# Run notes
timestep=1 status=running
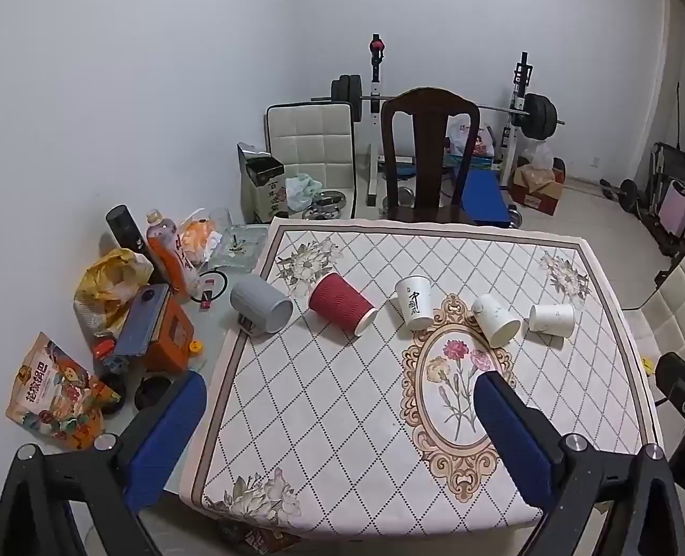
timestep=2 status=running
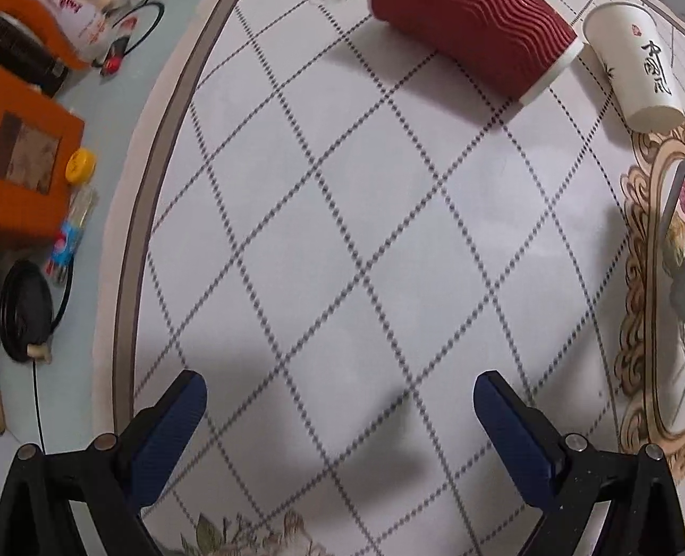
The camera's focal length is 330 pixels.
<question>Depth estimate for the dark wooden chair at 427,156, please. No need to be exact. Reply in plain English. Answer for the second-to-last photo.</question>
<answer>Maybe 1.28 m.</answer>
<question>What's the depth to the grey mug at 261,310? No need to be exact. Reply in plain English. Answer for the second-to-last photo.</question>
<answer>Looks like 0.57 m.</answer>
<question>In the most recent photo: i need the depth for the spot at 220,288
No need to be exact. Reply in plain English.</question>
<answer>About 0.17 m.</answer>
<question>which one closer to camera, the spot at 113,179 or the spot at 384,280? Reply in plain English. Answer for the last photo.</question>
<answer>I'd say the spot at 384,280.</answer>
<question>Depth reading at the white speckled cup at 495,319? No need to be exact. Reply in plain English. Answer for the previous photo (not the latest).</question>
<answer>Looks like 0.54 m.</answer>
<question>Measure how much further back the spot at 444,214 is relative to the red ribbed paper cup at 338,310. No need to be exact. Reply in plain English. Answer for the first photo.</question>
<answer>Just about 0.87 m.</answer>
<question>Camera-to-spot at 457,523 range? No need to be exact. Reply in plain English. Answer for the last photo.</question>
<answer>The depth is 0.14 m.</answer>
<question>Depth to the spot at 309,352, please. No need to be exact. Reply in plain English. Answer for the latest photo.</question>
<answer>Depth: 0.16 m.</answer>
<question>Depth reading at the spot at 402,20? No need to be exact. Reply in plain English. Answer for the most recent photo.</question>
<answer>I'd estimate 0.14 m.</answer>
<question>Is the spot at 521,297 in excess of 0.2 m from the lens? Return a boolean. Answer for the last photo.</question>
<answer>False</answer>
